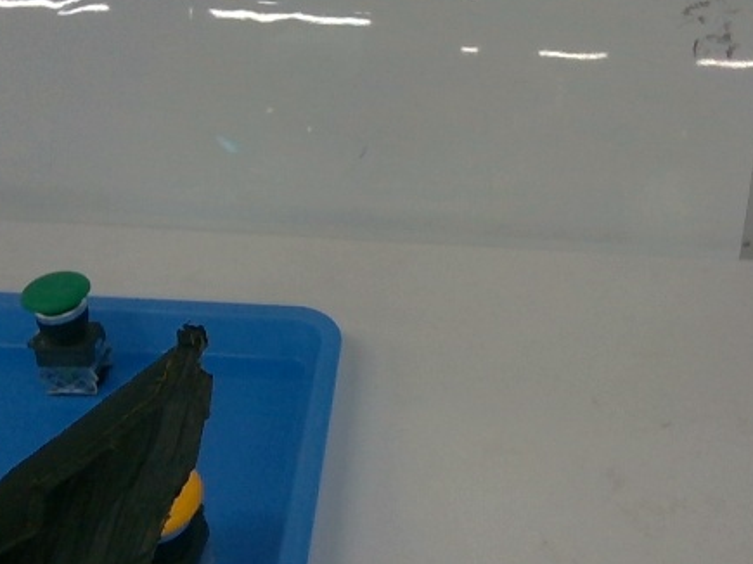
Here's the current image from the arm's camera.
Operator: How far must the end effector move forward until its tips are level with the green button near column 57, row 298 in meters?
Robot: Still 0.243m.
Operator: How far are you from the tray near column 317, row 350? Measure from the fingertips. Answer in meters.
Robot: Something like 0.374m.
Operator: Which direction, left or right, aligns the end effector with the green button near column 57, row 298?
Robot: That's left.
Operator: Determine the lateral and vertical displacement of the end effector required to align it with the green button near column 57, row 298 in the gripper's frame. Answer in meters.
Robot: The gripper should go 0.226m left and 0.173m down.
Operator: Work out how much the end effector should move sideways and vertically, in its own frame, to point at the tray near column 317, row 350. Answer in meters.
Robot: The gripper should go 0.086m left and 0.238m down.
